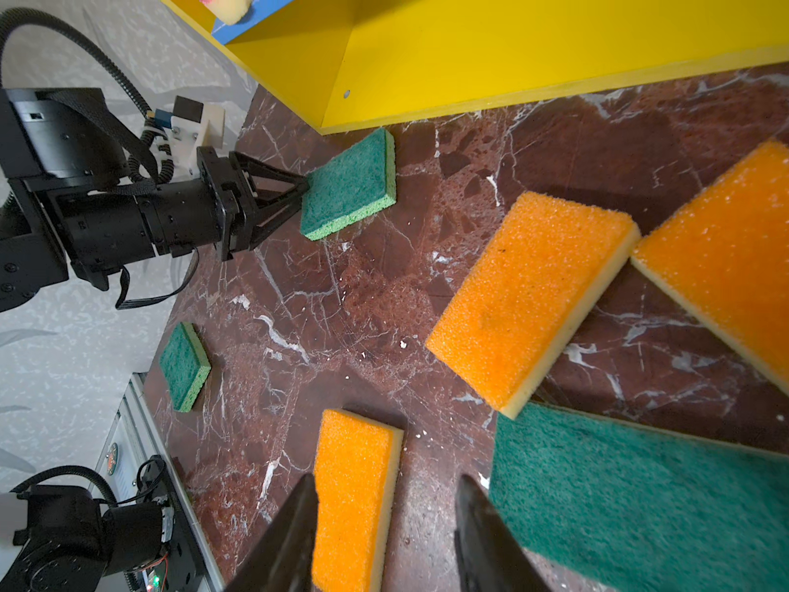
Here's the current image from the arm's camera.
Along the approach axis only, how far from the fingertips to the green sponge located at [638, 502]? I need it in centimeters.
3.5cm.
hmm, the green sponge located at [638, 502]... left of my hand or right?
Right.
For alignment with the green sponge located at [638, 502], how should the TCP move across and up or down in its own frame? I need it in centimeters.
Right: 12.0cm / down: 6.0cm.
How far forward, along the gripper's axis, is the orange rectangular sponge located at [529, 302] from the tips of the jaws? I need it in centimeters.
10.6cm.
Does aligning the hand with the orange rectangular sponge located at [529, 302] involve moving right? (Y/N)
Y.
